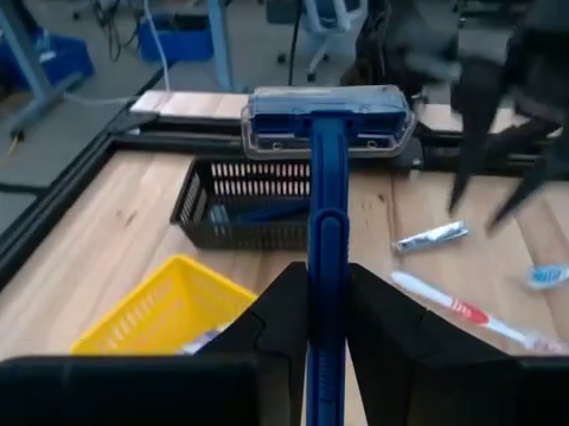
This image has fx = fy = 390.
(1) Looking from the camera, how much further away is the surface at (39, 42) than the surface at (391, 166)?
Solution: 2.154 m.
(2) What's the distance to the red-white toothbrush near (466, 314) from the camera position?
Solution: 0.334 m.
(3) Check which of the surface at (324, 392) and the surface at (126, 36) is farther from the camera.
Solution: The surface at (126, 36).
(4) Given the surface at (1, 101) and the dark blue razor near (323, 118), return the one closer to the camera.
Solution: The dark blue razor near (323, 118).
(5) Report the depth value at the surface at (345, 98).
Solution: 0.102 m.
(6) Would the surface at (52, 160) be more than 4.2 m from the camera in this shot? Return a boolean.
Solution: False
